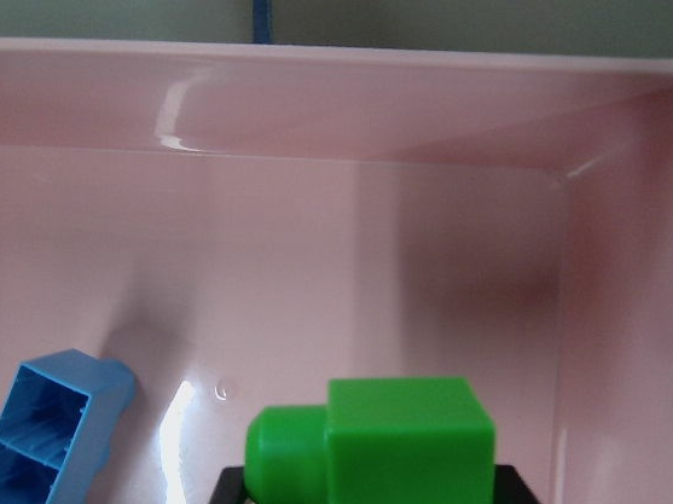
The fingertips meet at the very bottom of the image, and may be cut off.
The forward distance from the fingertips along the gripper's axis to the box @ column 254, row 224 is 12 centimetres.
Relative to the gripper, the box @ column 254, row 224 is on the left.
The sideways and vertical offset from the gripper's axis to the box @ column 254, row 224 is 5 centimetres left and 8 centimetres up.
